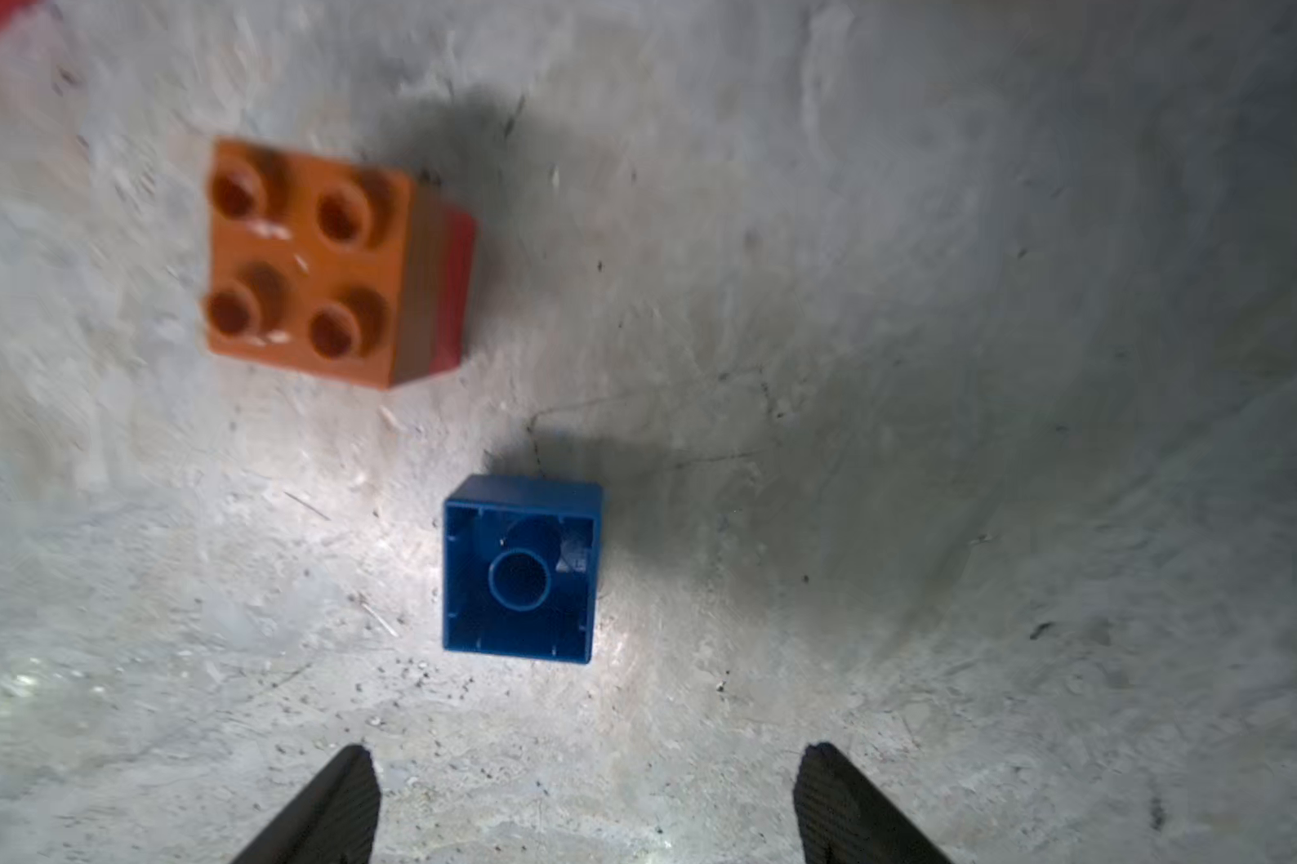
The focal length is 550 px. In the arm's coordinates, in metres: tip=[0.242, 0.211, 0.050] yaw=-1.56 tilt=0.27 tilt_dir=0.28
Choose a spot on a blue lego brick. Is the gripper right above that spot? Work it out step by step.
Blue lego brick: at (523, 527)
Where the gripper would land: (590, 631)
Offset right in the picture: about -0.013 m
Offset up in the picture: about 0.033 m
Picture right, in the arm's axes = (cos(yaw), sin(yaw)) = (cos(-1.56), sin(-1.56)) = (0.011, -1.000)
Picture up, in the arm's axes = (-sin(yaw), cos(yaw)) = (1.000, 0.011)
Move = offset right * picture right + offset up * picture up = -0.013 * (0.011, -1.000) + 0.033 * (1.000, 0.011) = (0.033, 0.013) m
Target = tip + move = (0.242, 0.211) + (0.033, 0.013) = (0.275, 0.224) m
Distance to move = sqrt(0.033^2 + 0.013^2) = 0.035 m
Lined up (within 0.02 m)? 0.035 >= 0.02, so no
